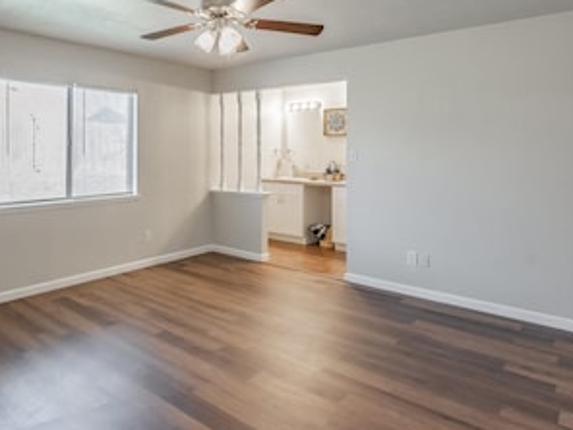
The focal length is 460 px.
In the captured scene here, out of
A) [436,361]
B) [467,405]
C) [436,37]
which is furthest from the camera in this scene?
[436,37]

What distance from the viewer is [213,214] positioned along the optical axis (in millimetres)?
6113

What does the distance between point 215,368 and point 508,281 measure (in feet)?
8.37

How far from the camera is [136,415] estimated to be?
2.44m

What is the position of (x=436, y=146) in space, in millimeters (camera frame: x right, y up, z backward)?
(1307, 658, -4326)

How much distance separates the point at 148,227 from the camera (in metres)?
5.24

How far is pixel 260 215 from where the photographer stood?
5.69 m

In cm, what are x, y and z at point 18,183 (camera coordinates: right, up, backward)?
(-251, 31, -403)

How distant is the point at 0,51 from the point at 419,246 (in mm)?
4160

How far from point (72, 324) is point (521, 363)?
10.3 ft

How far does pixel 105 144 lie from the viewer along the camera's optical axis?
4784 mm

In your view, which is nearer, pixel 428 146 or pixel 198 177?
pixel 428 146

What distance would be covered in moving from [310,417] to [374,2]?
2693 mm

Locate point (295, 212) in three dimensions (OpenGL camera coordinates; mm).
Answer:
(67, 97, -6923)

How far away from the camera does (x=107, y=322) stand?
3601 millimetres

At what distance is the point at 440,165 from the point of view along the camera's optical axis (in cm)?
433

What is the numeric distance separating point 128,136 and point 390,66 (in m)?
2.88

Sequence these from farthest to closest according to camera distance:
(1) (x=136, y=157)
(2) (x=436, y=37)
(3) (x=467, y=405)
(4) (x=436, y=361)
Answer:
(1) (x=136, y=157)
(2) (x=436, y=37)
(4) (x=436, y=361)
(3) (x=467, y=405)

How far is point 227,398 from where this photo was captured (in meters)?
2.67

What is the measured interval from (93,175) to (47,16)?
5.93ft

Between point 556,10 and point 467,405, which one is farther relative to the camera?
point 556,10

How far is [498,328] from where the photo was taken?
12.9 feet

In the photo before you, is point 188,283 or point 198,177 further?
point 198,177
